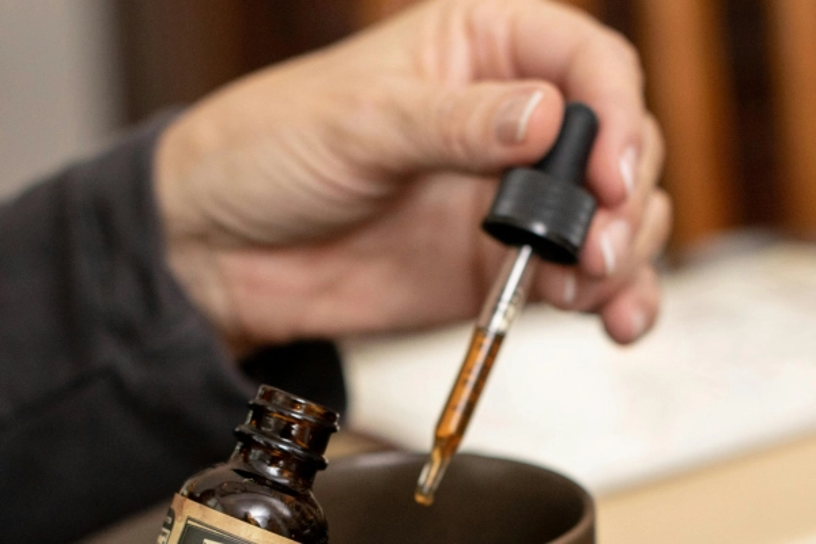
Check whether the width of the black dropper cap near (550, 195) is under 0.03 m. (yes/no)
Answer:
Yes.
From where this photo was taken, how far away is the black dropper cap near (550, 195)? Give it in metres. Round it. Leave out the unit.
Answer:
0.28
